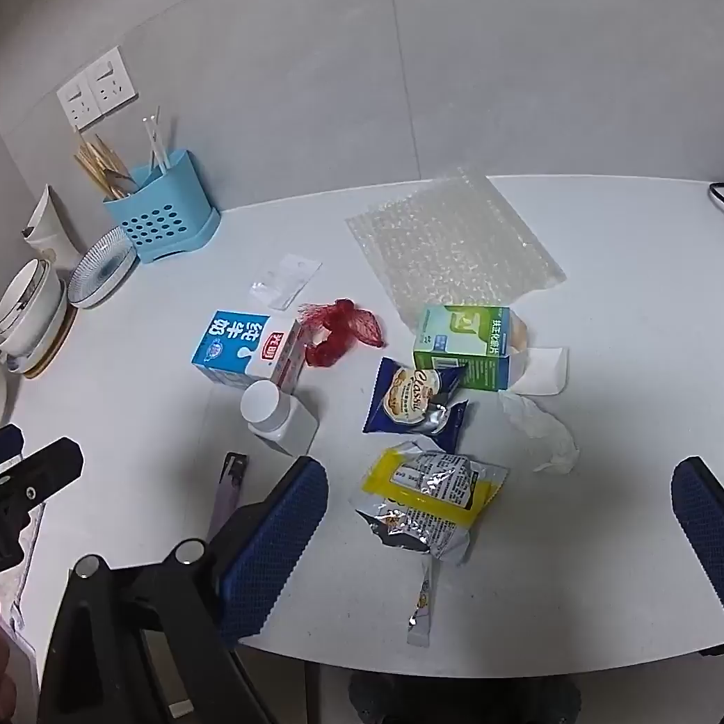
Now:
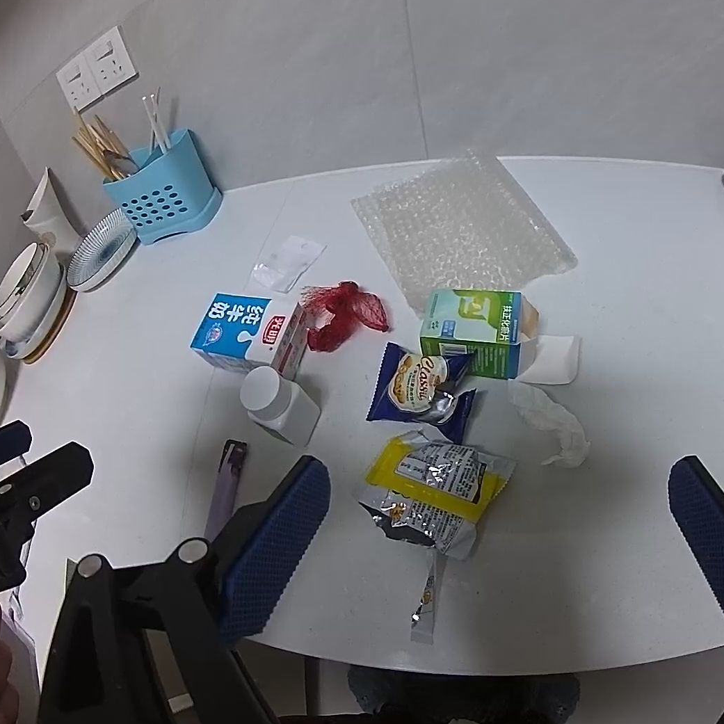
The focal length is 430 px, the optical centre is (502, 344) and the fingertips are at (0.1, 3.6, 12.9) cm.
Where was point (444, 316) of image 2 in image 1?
[436, 330]
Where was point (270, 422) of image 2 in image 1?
[269, 434]
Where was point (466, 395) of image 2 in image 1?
[458, 406]
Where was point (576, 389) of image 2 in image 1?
[565, 399]
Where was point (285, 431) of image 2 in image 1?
[284, 443]
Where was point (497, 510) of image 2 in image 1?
[490, 516]
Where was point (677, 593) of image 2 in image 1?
[669, 595]
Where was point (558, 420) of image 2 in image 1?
[547, 429]
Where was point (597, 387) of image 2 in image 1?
[585, 397]
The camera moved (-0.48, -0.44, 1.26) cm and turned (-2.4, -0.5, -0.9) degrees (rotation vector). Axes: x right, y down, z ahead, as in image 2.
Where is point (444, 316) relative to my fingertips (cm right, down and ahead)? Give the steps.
In image 1: (436, 330)
Lens distortion: small
With the camera's turn undone = (436, 330) rotated by (2.4, 0.5, 0.9) degrees = (440, 311)
Shift in y = 311 - 316 = -5 px, too small to triangulate
Estimated depth ~ 32.5 cm
Right of the camera = (x - centre x) * depth / focal length = (444 - 502) * 32.5 / 430 = -4.4 cm
Down from the camera = (y - centre y) * depth / focal length = (316 - 344) * 32.5 / 430 = -2.1 cm
Offset = (right, down, depth) - fingertips = (-4.4, -2.1, 32.5) - (0.1, 3.6, 12.9) = (-4.5, -5.7, 19.6) cm
Is that point where the fingertips would close? no
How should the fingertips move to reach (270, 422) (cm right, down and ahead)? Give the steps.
In image 1: (269, 434)
Lens distortion: too large to triangulate
Estimated depth ~ 28.0 cm
Right of the camera ~ -17.1 cm
Down from the camera ~ 5.7 cm
Offset = (right, down, depth) - fingertips = (-17.1, 5.7, 28.0) - (0.1, 3.6, 12.9) = (-17.2, 2.1, 15.1) cm
Is that point where the fingertips would close? no
